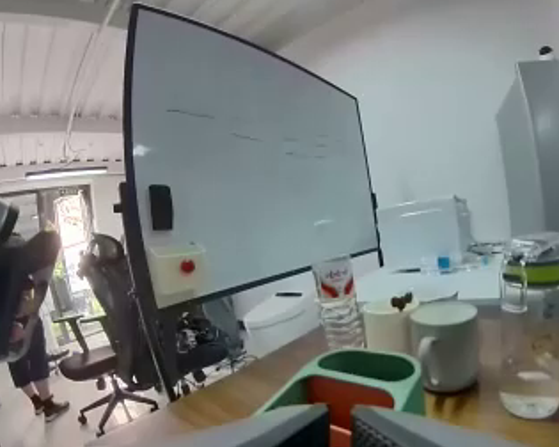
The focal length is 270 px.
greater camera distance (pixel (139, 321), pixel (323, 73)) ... pixel (323, 73)
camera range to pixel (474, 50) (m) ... 1.33
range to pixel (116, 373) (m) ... 1.60
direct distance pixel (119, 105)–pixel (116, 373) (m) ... 3.45
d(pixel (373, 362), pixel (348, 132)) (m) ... 1.40
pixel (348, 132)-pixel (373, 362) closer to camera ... pixel (373, 362)
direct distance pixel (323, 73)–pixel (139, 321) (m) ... 2.24
